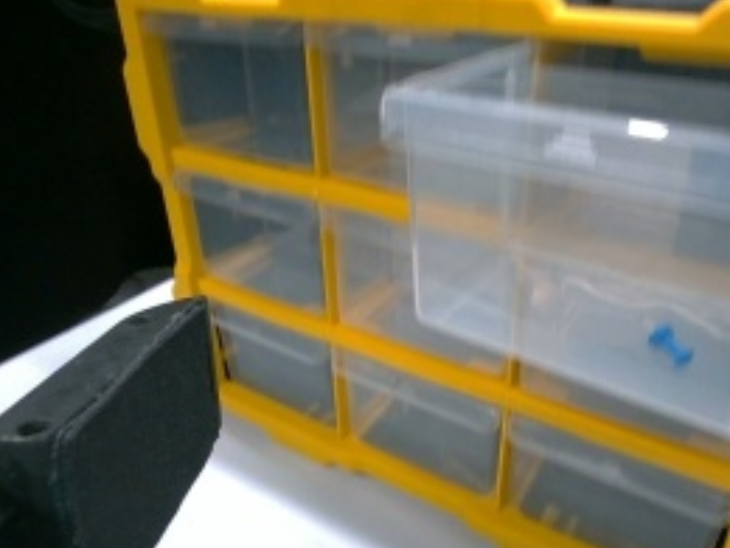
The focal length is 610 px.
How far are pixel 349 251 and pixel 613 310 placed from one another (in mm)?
208

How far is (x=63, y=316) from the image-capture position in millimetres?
1583

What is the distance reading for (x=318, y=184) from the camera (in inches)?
13.44

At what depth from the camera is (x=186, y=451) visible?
0.089 meters

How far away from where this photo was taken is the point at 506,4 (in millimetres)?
233

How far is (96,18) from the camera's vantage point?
1421 mm

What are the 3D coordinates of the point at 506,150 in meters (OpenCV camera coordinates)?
(0.036, -0.031, 0.151)

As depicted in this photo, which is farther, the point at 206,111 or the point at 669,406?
the point at 206,111

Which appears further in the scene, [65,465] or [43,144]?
[43,144]

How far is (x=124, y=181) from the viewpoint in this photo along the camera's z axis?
1.597m

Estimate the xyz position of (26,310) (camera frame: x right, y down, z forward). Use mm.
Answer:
(-780, 86, 1501)

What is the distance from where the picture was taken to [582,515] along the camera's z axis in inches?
12.89

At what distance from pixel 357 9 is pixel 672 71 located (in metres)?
0.139

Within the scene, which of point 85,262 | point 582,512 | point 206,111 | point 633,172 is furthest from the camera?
point 85,262

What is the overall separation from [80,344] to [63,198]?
1.005 m

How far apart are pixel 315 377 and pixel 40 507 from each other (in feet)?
1.184

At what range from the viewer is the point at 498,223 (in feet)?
0.569

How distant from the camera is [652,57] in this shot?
0.214 meters

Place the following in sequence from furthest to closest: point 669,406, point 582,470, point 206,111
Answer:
point 206,111 > point 582,470 > point 669,406

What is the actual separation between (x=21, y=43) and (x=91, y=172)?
30.5 cm

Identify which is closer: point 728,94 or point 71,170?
point 728,94

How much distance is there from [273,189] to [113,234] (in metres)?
1.376

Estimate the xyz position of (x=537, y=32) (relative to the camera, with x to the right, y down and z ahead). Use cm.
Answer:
(6.7, -9.3, 22.9)
